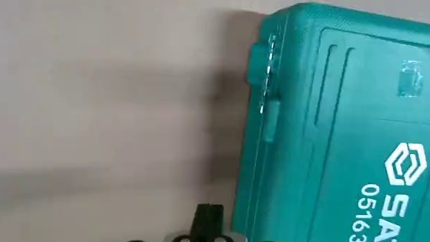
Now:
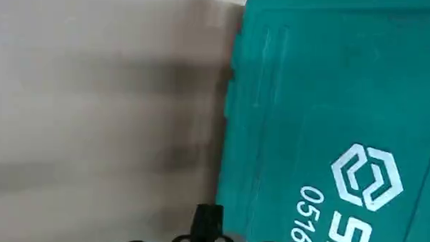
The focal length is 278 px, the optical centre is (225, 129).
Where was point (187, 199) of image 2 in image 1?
hidden
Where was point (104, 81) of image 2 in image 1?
[107, 98]
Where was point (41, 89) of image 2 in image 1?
[40, 109]
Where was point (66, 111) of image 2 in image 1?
[67, 131]
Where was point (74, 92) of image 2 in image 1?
[75, 111]
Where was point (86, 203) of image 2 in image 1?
[89, 228]
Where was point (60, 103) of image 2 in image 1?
[61, 123]
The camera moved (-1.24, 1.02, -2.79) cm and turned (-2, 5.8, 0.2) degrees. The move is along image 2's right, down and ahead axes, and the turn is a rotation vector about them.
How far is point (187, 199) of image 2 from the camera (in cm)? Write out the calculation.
Same point in image 1: hidden, so can't triangulate
Depth by eye ≈ 32.1 cm
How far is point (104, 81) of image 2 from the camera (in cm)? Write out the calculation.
Same point in image 1: (107, 98)
Lens distortion: small
Corrected for the turn = (107, 98) rotated by (2, -5.8, -0.2) degrees = (71, 87)
Disparity in x = 71 - 104 = -33 px
Pixels from centre = 71 - 225 = -154 px
Depth = (focal length × move right - pixels from centre × move ahead) / disparity = (278 × (-1.24) - (-154) × (-2.79)) / (-33) = (-344.72 - 429.66) / (-33) = -774.38 / (-33) = 23.5 cm
